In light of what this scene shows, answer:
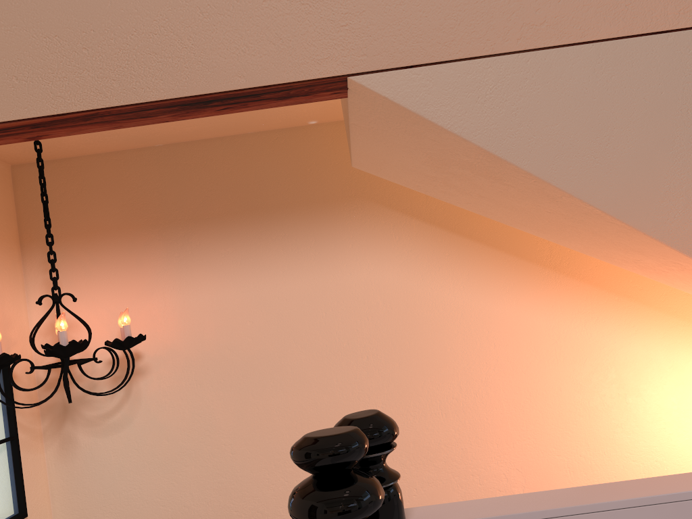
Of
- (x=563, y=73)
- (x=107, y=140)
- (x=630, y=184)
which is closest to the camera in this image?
(x=563, y=73)

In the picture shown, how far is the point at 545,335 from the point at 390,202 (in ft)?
2.91

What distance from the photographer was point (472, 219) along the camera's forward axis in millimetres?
2631

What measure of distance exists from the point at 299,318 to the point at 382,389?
47cm

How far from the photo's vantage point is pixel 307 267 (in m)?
2.63

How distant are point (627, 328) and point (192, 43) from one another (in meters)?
2.15

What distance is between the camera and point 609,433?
2.56 metres

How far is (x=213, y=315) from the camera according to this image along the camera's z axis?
263 cm

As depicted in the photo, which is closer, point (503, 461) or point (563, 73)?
point (563, 73)

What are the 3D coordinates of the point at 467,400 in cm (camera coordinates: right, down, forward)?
(53, 50, 259)

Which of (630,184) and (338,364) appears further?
(338,364)

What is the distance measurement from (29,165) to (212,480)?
5.35 ft

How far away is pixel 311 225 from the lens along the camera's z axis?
265cm

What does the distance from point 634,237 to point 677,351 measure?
1.19m

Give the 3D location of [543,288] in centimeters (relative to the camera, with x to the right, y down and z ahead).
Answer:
(86, 2, 260)

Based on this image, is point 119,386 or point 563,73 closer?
point 563,73

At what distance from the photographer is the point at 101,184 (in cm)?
269

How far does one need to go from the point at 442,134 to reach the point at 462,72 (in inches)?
6.2

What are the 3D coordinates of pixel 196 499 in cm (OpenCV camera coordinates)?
(-65, 94, 261)

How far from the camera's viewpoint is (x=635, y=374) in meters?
2.57

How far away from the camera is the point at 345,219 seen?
2.64m

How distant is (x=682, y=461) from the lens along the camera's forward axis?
255 centimetres

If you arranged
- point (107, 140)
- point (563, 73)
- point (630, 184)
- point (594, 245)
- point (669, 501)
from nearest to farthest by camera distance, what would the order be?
1. point (669, 501)
2. point (563, 73)
3. point (630, 184)
4. point (594, 245)
5. point (107, 140)
